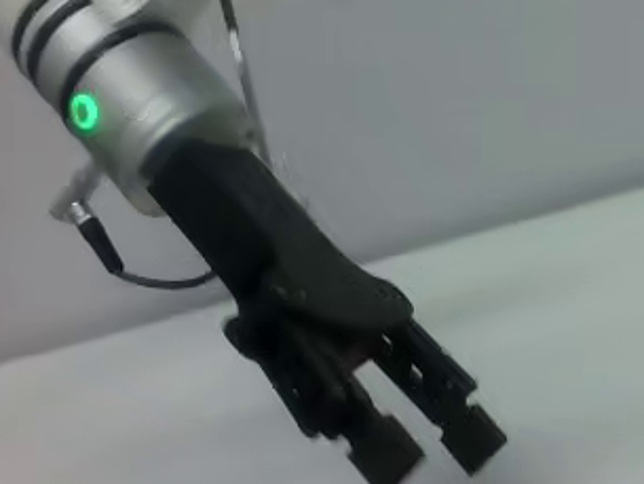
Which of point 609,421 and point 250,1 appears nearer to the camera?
point 609,421

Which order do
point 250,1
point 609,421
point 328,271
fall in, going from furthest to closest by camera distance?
1. point 250,1
2. point 609,421
3. point 328,271

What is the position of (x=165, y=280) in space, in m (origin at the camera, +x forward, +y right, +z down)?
(0.902, -0.107, 0.026)

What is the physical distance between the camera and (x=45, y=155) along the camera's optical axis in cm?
86.5

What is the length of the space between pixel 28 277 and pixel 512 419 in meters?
0.394

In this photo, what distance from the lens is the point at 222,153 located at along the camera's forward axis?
510 millimetres

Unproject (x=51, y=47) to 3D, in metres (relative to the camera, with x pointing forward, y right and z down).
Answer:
(0.533, -0.109, -0.079)

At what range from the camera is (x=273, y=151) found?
2.889ft

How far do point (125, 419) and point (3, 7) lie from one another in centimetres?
27.9

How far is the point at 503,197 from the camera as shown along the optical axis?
2.976 ft

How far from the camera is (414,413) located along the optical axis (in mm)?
663

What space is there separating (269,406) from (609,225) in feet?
0.888

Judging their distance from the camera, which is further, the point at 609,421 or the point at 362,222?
the point at 362,222

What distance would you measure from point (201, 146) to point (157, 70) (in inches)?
1.51

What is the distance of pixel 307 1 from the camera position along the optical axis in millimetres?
846

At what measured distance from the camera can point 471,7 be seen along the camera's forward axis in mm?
857

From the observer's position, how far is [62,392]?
0.800m

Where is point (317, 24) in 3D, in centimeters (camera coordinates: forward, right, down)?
(85.2, -0.3, -14.5)

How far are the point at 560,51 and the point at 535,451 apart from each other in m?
0.362

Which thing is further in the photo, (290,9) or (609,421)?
(290,9)

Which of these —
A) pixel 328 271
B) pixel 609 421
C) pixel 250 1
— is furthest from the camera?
pixel 250 1

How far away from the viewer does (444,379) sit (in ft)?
1.659

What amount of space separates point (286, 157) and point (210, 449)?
0.853ft
